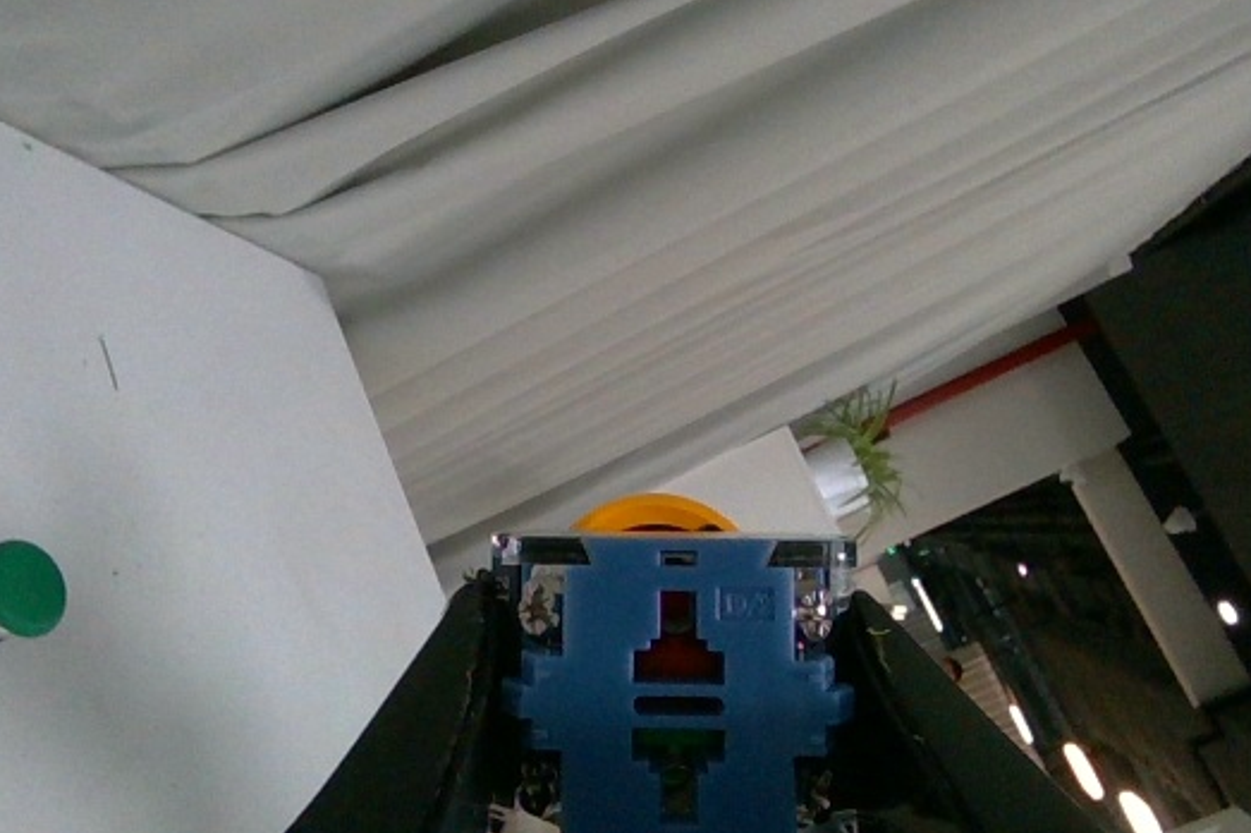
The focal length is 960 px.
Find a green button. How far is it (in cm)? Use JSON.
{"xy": [20, 585], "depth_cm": 34.9}
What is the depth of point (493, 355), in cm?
115.0
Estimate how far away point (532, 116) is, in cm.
75.0
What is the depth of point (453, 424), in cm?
131.4
